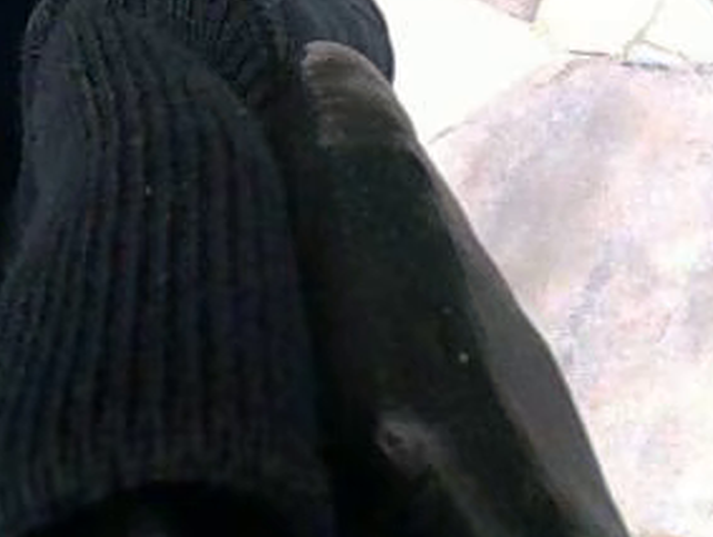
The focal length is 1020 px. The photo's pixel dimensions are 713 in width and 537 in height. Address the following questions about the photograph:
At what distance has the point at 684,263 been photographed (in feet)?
2.43

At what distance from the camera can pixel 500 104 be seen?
2.451ft

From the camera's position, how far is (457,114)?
74.4 centimetres

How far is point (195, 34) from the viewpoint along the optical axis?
0.08 meters

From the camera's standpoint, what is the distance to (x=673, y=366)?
2.393ft

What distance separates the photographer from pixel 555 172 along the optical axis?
0.74 m

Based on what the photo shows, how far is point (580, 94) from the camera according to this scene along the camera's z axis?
2.472 feet

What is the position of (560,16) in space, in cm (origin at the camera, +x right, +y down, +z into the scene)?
(14.5, -18.3, 76.1)

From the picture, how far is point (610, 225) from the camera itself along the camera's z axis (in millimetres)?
741

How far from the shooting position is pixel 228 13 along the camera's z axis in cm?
8.5
